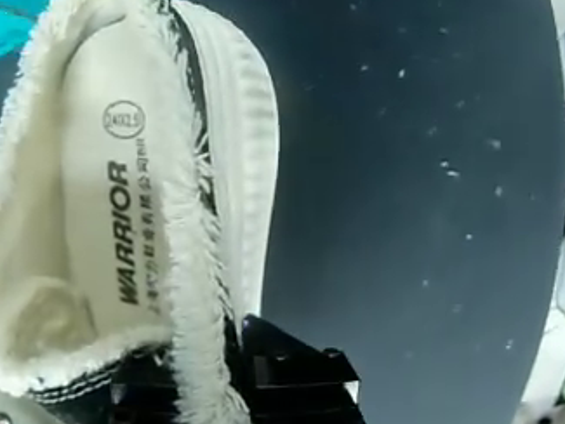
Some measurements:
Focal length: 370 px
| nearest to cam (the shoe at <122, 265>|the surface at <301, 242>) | the shoe at <122, 265> |
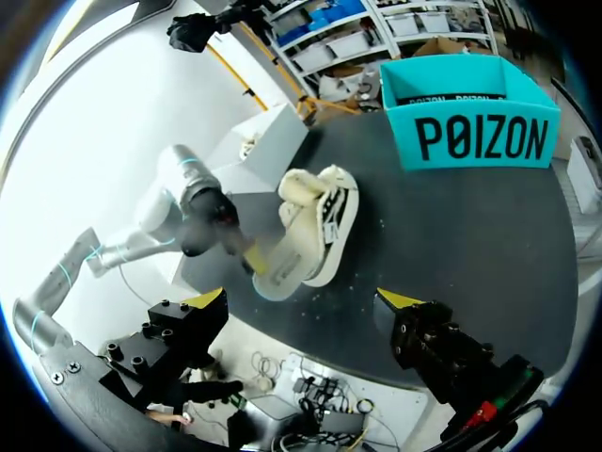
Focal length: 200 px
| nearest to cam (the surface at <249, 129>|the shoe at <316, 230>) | the shoe at <316, 230> |
